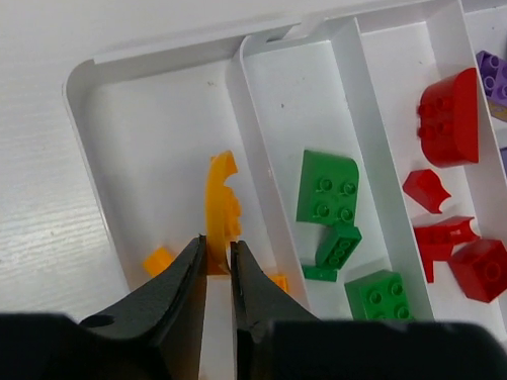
Operator: how much do we shift the wrist sideways to center the fingers on the white plastic tray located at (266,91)
(Unit: cm)
Robot: It's 2.5cm to the right.
Operator: how far do I still have to push forward to be even with the small orange plastic brick located at (221,202)
(Unit: cm)
Robot: Looks like 1.4cm.
Operator: How far should I advance the hand so its fingertips are level with the white plastic tray in cm?
Robot: I'd say 13.6cm.
